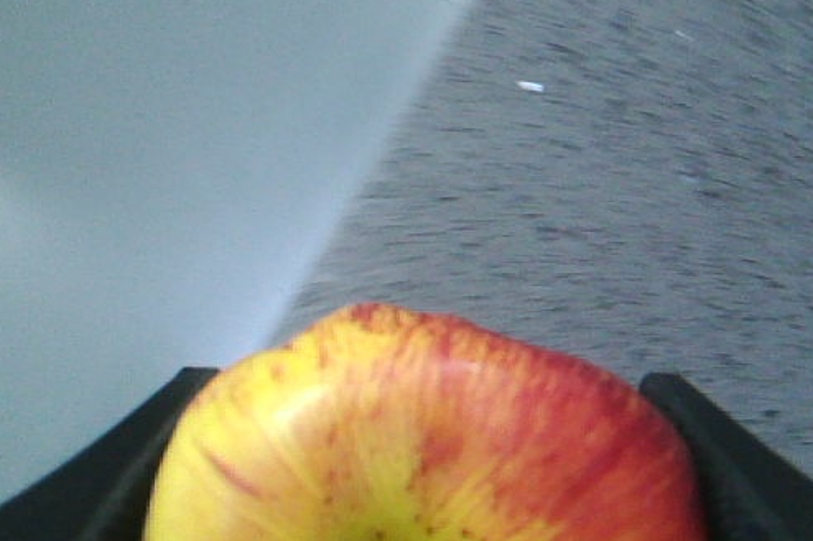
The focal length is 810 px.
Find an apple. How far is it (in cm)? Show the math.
Pixel: (397, 479)
Edge pixels: (157, 476), (695, 476)
Size in pixels = 695 - 157 = 538 px
Physical size ≈ 5.9 cm
Depth = focal length · physical size / size in pixels = 810 · 5.9 / 538 = 8.9 cm
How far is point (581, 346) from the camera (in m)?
0.264
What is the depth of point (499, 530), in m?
0.086
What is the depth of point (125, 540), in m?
0.083
